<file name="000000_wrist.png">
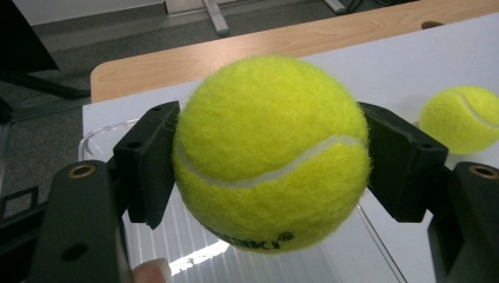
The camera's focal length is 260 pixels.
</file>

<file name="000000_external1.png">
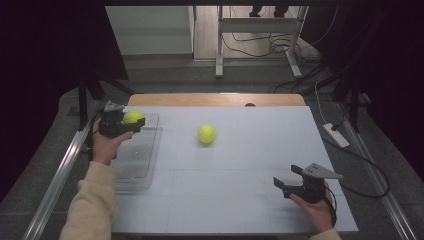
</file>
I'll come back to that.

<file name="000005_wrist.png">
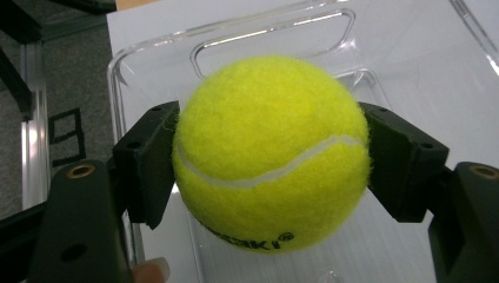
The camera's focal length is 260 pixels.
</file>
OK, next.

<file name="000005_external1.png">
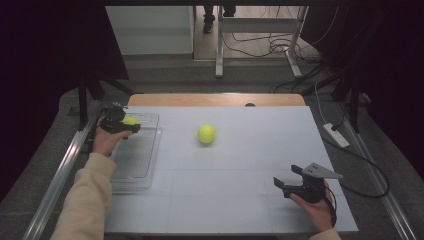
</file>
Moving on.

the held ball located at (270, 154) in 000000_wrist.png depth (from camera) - 5.6 cm.
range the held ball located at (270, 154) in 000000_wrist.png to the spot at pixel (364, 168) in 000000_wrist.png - 2.9 cm.
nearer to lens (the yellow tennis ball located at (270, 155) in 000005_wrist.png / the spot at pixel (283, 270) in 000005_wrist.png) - The yellow tennis ball located at (270, 155) in 000005_wrist.png.
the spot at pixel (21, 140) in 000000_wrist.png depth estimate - 107.2 cm.
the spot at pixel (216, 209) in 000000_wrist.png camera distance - 6.2 cm.
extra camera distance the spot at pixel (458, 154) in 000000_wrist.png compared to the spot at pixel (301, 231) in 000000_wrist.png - 18.3 cm.
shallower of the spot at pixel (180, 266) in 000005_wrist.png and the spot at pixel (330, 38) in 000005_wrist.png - The spot at pixel (180, 266) in 000005_wrist.png.
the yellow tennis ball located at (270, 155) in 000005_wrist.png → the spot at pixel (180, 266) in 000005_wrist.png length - 12.6 cm.
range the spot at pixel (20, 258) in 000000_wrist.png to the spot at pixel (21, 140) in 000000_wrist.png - 135.6 cm.
